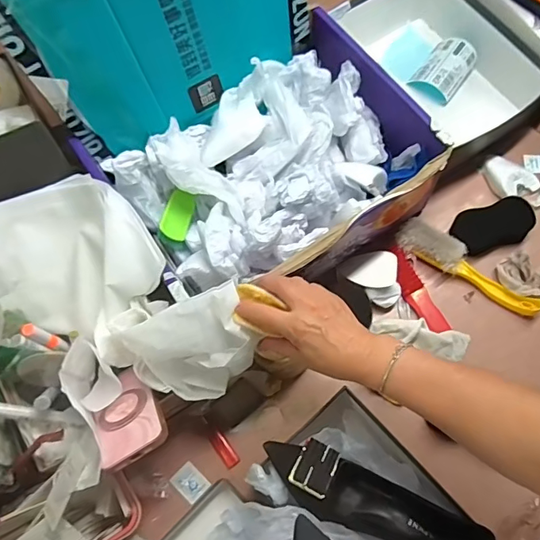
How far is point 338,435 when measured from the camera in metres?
0.543

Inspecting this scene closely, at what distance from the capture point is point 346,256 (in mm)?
675

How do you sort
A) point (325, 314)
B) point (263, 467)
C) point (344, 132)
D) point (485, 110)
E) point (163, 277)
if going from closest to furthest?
point (325, 314) → point (263, 467) → point (163, 277) → point (344, 132) → point (485, 110)

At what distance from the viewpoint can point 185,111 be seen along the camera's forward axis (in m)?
0.693

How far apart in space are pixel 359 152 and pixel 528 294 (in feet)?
1.046

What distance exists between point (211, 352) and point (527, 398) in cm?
30.6

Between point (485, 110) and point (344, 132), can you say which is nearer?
point (344, 132)

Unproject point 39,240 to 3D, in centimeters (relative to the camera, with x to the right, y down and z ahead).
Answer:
(-27.3, -3.0, 59.0)

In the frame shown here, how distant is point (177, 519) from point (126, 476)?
0.090 meters

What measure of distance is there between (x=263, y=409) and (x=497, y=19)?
70.8 cm

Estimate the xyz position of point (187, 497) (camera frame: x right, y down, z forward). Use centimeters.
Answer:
(-10.7, 29.9, 57.9)

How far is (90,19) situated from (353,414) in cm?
53.2

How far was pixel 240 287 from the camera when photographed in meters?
0.482

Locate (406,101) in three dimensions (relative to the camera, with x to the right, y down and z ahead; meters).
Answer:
(0.183, -0.217, 0.625)

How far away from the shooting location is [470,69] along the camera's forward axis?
0.800 metres

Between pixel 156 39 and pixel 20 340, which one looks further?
pixel 156 39

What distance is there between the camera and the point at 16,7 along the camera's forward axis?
1.645 ft

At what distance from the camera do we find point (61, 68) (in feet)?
1.859

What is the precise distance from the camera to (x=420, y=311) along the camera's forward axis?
0.662 m

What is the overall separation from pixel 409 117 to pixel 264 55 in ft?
0.728

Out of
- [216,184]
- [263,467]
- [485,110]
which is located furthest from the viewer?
[485,110]

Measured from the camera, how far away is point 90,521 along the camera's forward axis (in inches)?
20.45

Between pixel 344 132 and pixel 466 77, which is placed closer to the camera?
pixel 344 132
